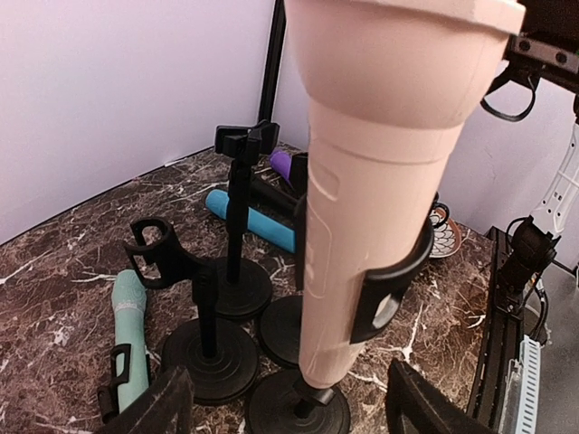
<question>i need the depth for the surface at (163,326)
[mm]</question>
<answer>Looks like 352 mm.</answer>
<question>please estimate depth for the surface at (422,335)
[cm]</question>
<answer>Its depth is about 39.1 cm.</answer>
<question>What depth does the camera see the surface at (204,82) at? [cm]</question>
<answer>The camera is 68.2 cm from the surface at (204,82).</answer>
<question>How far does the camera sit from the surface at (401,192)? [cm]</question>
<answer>About 6.7 cm.</answer>
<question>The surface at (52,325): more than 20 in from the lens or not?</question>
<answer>No</answer>
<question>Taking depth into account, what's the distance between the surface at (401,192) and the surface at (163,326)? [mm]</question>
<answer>Best guess: 362 mm.</answer>
